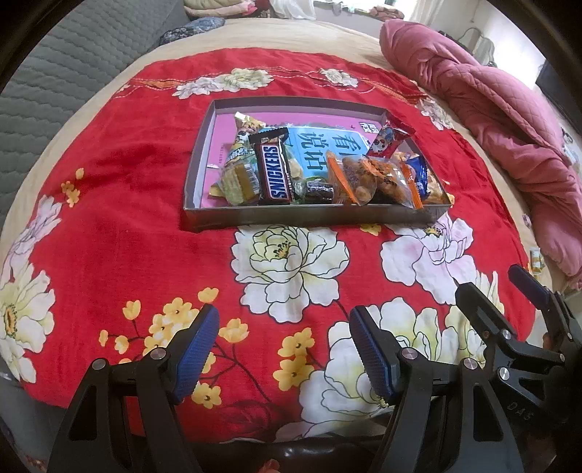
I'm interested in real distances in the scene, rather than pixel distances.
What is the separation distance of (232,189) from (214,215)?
0.030m

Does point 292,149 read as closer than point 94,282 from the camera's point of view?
No

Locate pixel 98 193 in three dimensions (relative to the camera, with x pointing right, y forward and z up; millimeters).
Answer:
(-256, 220, 76)

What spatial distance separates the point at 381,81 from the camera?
41.8 centimetres

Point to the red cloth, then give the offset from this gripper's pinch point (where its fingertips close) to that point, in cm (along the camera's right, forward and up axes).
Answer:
(119,233), offset (-17.3, 5.5, 5.2)

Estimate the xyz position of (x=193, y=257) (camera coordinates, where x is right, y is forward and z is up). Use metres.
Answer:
(-0.083, 0.189, -0.007)

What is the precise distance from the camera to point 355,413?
14.3 centimetres

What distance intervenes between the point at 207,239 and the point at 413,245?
0.217 metres

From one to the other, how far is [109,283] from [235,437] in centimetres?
17.5

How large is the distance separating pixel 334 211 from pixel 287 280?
7.7 centimetres

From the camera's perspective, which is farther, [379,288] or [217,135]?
[217,135]

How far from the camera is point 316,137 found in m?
0.291

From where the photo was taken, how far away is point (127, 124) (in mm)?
276

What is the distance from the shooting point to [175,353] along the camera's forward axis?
72mm

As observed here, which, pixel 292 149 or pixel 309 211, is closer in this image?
pixel 309 211

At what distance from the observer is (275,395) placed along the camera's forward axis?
141 millimetres

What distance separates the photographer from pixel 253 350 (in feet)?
0.516

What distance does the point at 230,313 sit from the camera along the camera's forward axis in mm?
173
